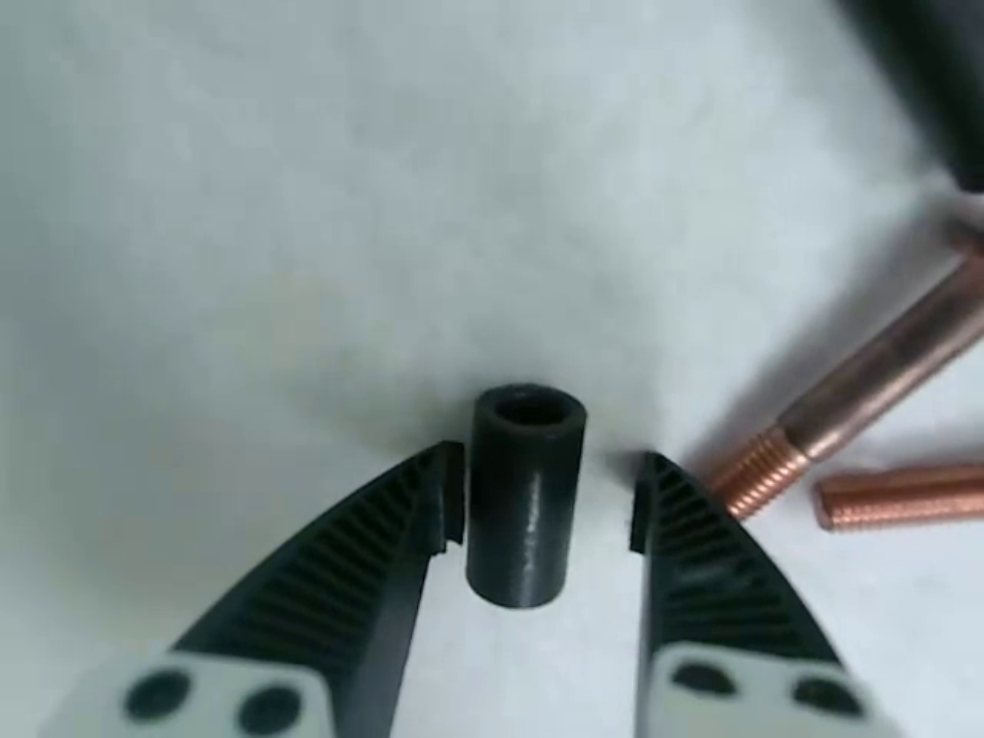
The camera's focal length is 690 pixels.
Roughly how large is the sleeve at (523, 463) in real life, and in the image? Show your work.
Physical size ~ 4.3 cm
Edge pixels: (506, 606), (533, 385)
Size in pixels = sqrt((533 - 506)**2 + (606 - 385)**2) = 223 px
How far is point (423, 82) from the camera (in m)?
0.105
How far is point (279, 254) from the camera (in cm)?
11.7
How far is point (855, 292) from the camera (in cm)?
11.7
